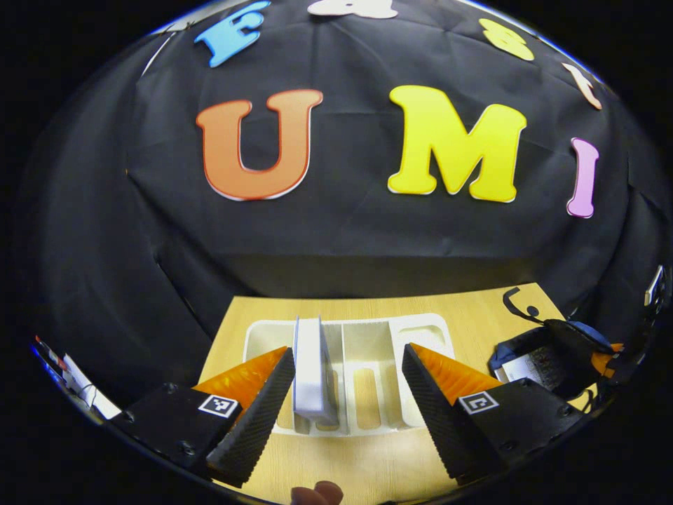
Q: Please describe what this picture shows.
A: A wide-angle view shows a two-fingered gripper over a pale container with compartments on a light wooden surface, in front of black fabric bearing colourful letters.
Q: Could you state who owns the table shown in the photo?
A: The photo does not show who owns the table, so I cannot tell.
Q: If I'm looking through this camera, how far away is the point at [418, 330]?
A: It's roughly 31.0 cm from the lens.
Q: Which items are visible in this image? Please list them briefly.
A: Colourful letters, black fabric, a wooden surface, a white tray, gripper fingers, cables
